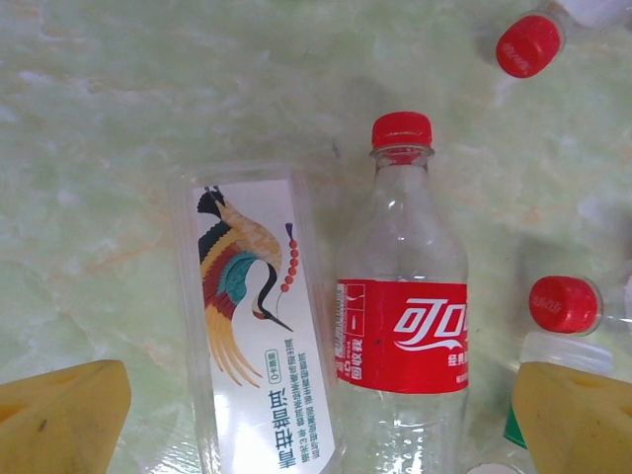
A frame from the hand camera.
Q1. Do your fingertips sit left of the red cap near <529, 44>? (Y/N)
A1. Y.

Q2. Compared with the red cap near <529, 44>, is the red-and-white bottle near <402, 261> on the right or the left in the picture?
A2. left

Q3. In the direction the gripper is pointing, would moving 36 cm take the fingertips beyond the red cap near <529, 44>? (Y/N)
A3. Y.

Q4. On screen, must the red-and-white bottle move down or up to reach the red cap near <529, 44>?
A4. up

